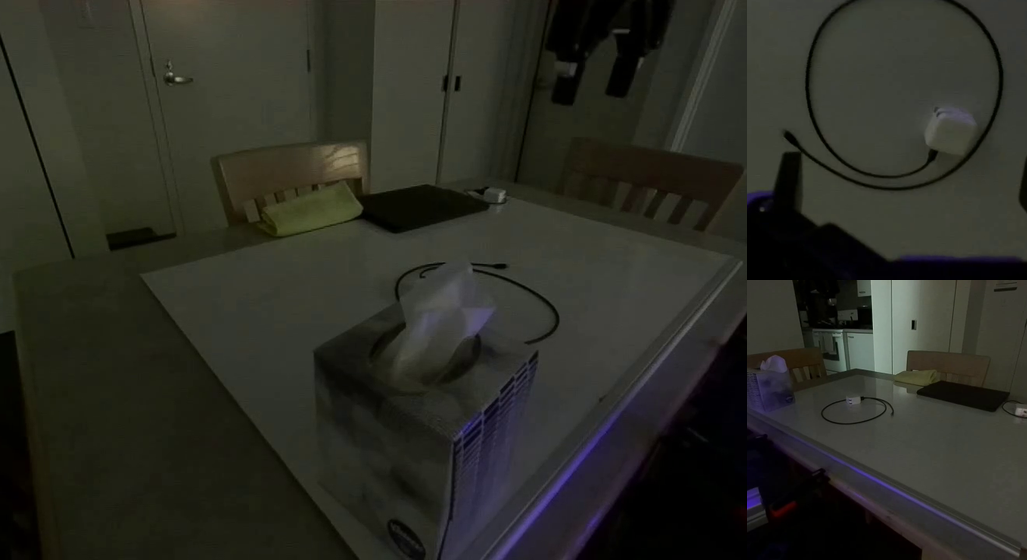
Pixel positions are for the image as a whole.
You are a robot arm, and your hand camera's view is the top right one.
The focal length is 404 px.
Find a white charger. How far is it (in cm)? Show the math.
Pixel: (951, 132)
Endpoints: (926, 125), (976, 136)
Span in pixels = √((976 − 926)² + (136 − 125)²) = 51 px
True span ≈ 5.5 cm
Distance = focal length × true span ÷ span in pixels = 404 × 5.5 ÷ 51 = 43.6 cm
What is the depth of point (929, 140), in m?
0.449
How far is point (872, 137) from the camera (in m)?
0.475
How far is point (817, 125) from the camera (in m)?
0.473
